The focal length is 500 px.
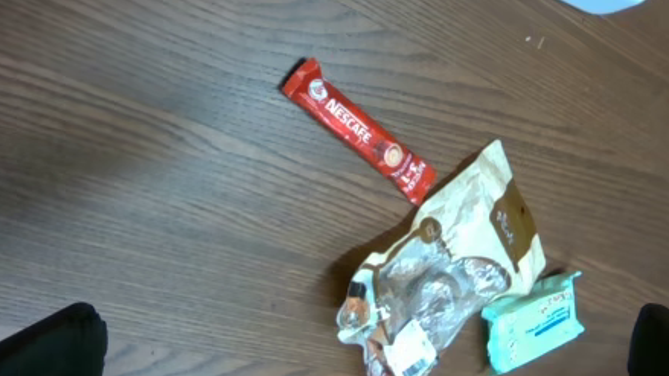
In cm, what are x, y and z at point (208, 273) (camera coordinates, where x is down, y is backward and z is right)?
(6.2, -37.2, -9.2)

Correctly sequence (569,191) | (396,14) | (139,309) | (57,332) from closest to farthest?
(57,332), (139,309), (396,14), (569,191)

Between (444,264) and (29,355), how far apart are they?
0.377 metres

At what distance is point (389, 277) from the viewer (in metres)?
0.411

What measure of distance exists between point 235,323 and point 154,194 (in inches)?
4.63

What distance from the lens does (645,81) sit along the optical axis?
1.707 feet

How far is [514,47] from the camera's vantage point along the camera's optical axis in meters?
0.443

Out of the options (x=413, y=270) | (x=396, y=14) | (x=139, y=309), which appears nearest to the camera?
(x=139, y=309)

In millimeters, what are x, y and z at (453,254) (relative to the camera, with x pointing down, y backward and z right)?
(58, -429, 103)

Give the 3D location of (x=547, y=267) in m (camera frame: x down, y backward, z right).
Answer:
(0.083, -0.510, 0.223)

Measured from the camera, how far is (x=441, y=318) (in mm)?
435

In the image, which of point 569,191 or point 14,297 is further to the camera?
point 569,191

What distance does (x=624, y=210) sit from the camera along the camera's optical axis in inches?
21.38

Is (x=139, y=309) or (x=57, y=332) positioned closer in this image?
(x=57, y=332)

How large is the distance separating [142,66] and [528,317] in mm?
405

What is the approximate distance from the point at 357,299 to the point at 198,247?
0.406 ft

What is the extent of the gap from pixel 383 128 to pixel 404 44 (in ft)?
0.236

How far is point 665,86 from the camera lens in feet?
1.756

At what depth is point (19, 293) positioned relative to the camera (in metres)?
0.327

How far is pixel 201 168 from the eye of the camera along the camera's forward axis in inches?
13.99

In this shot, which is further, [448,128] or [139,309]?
[448,128]

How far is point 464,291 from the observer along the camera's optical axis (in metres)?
0.438

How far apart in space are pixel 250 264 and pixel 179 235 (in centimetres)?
5.8
